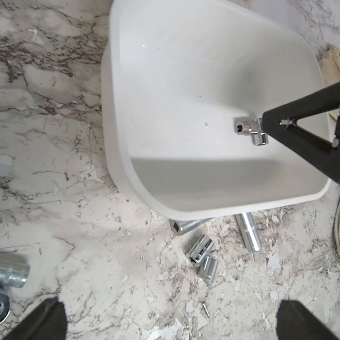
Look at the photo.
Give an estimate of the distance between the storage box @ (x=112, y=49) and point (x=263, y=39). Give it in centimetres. 17.9
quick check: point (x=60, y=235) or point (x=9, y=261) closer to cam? point (x=9, y=261)
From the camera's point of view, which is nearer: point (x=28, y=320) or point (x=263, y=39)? point (x=28, y=320)
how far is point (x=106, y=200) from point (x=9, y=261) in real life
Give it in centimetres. 7.6
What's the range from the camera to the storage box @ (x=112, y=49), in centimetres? 15.7
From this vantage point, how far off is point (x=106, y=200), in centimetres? 21.2
